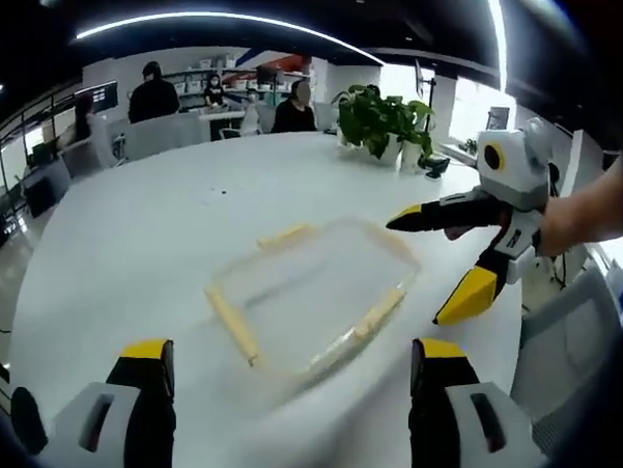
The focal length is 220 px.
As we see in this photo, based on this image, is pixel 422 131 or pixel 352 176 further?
pixel 422 131

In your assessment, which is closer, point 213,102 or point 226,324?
point 226,324

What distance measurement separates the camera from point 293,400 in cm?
13.9

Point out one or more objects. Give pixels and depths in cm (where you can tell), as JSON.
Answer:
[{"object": "clear plastic container", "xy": [314, 295]}, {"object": "potted plant", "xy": [381, 118], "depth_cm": 59.7}, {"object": "white table", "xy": [122, 248], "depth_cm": 25.0}, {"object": "grey chair", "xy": [573, 331]}]

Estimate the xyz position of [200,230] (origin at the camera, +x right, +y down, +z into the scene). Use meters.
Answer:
(-0.172, -0.006, 0.312)

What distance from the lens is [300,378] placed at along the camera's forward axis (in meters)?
0.16

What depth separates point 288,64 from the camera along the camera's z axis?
438.2cm

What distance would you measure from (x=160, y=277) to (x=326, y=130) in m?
1.34

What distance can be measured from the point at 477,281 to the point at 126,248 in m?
0.42

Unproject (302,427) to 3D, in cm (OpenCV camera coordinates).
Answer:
(-0.5, 14.7, 12.0)

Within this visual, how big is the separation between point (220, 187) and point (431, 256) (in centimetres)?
44.3

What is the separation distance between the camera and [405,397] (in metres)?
0.14

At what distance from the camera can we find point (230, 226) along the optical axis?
32.9 cm

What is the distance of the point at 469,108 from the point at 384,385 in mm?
5652

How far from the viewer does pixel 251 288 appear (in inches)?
9.20

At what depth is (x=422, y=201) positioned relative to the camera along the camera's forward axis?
51.3 centimetres

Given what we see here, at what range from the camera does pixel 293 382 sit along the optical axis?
153 mm

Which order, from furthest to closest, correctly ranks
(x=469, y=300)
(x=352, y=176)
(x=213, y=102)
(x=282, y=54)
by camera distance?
(x=282, y=54)
(x=213, y=102)
(x=352, y=176)
(x=469, y=300)
